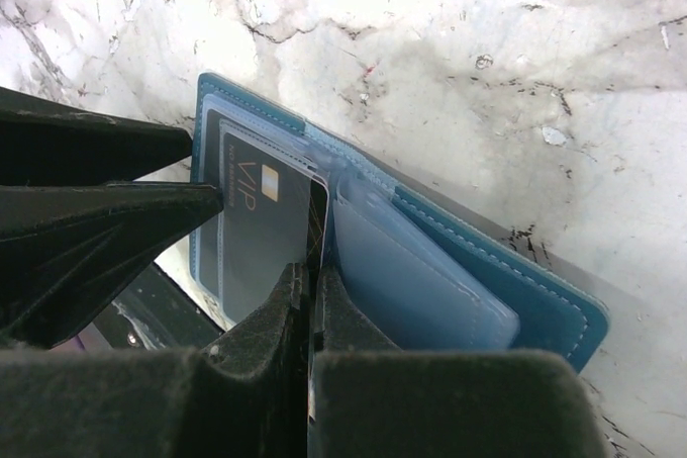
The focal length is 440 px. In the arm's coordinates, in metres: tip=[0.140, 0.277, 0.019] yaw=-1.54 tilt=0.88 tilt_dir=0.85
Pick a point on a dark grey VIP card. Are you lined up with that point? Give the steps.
Dark grey VIP card: at (274, 212)
Spot straight below the gripper: (333, 265)
Error right in the picture: about -0.017 m
Error up in the picture: about 0.019 m
Picture right, in the arm's axes = (cos(yaw), sin(yaw)) = (cos(-1.54), sin(-1.54)) = (0.031, -1.000)
Picture up, in the arm's axes = (-sin(yaw), cos(yaw)) = (1.000, 0.031)
Move = error right * picture right + error up * picture up = -0.017 * (0.031, -1.000) + 0.019 * (1.000, 0.031) = (0.018, 0.018) m
New position = tip + move = (0.140, 0.277) + (0.018, 0.018) = (0.158, 0.295) m
Distance to move = sqrt(0.018^2 + 0.018^2) = 0.025 m
Lined up (within 0.02 m)? 0.025 >= 0.02, so no
